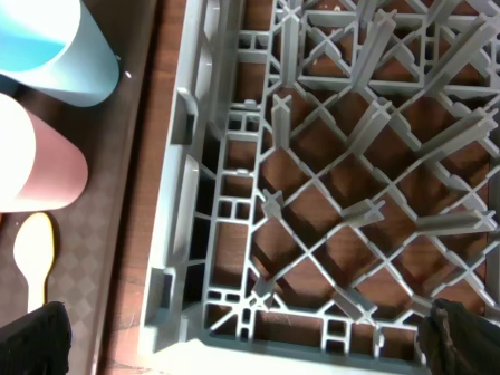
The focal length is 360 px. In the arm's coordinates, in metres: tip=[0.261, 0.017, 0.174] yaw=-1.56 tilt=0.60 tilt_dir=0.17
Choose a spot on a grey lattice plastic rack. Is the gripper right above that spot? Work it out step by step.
Grey lattice plastic rack: pixel (221, 301)
Going straight down, the gripper lands at: (267, 285)
Error right in the image ≈ -0.034 m
Error up in the image ≈ -0.013 m
Image right, in the arm's axes = (cos(yaw), sin(yaw)) = (cos(-1.56), sin(-1.56)) = (0.011, -1.000)
Image up, in the arm's axes = (-sin(yaw), cos(yaw)) = (1.000, 0.011)
Move = error right · image right + error up · image up = -0.034 · (0.011, -1.000) + (-0.013) · (1.000, 0.011) = (-0.013, 0.034) m
New position = tip + move = (0.261, 0.017) + (-0.013, 0.034) = (0.248, 0.051) m
Distance to move = √((-0.013)² + 0.034²) = 0.036 m
Lined up (within 0.02 m)? 0.036 ≥ 0.02, so no
